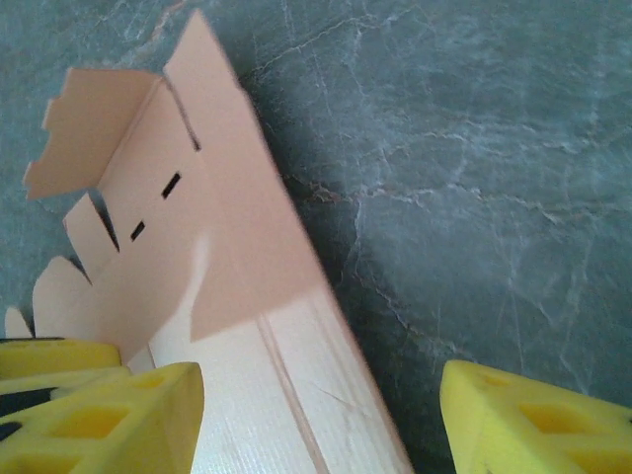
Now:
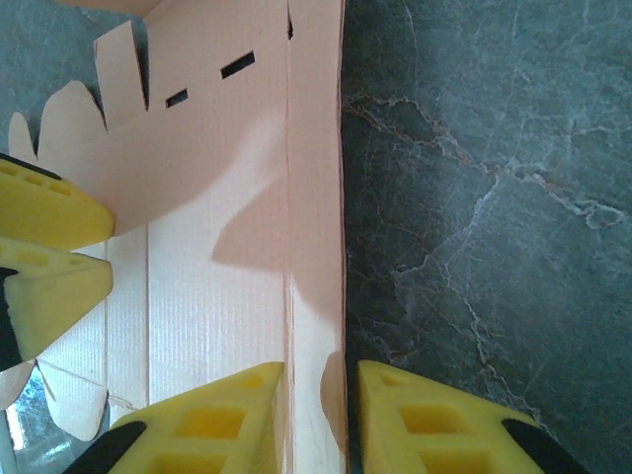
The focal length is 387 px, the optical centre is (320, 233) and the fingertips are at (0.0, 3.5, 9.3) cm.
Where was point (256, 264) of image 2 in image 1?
[228, 324]
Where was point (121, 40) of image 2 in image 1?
[84, 210]
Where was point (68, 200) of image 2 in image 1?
[76, 349]
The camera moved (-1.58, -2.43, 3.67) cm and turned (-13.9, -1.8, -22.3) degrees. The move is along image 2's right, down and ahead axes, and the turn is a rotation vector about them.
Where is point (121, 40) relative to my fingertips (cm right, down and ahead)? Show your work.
Same point in image 1: (84, 210)
Lens distortion: too large to triangulate
Depth ~ 19.5 cm
Right of the camera = (x - centre x) * depth / focal length = (121 - 320) * 19.5 / 387 = -10.0 cm
Down from the camera = (y - centre y) * depth / focal length = (40 - 233) * 19.5 / 387 = -9.7 cm
From the fingertips = (right, down, depth) - fingertips = (-10.0, -9.7, 19.5) - (0.0, 3.5, 9.3) = (-10.0, -13.2, 10.2) cm
Between the fingers? no
